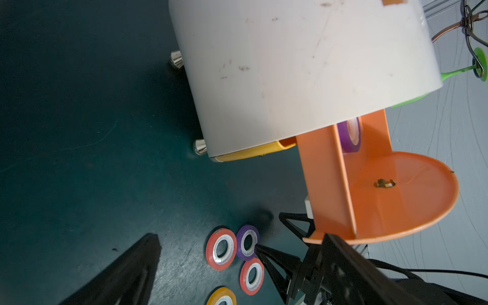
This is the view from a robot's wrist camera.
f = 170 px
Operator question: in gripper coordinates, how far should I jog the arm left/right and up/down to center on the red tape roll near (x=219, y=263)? left 34 millimeters and down 174 millimeters
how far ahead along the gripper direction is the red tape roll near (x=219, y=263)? 95 millimeters
